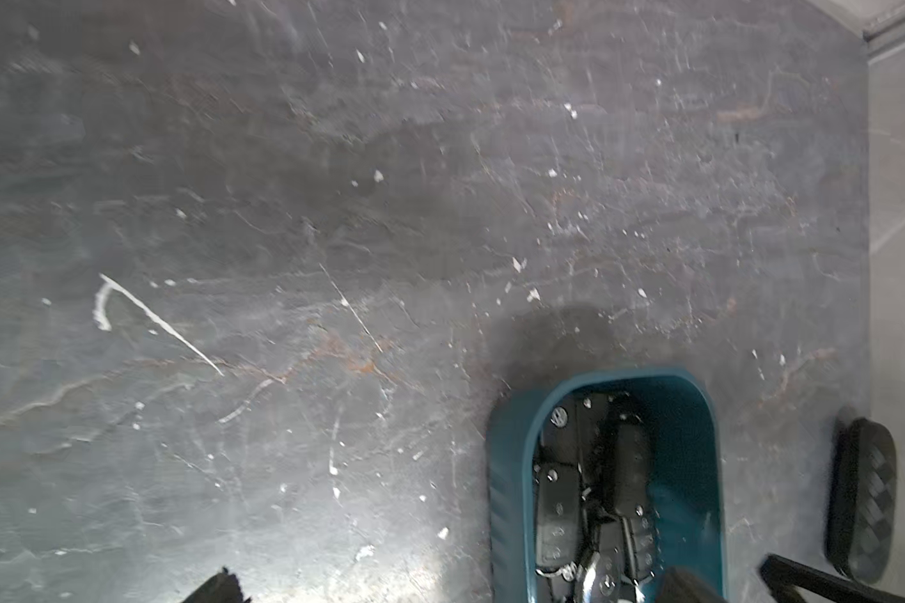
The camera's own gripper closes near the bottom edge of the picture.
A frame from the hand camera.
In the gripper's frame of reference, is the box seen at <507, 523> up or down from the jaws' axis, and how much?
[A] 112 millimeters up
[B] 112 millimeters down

[B]

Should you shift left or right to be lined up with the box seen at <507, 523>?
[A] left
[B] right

[B]

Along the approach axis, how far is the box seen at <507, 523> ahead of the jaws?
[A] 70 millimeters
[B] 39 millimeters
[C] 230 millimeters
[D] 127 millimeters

[D]

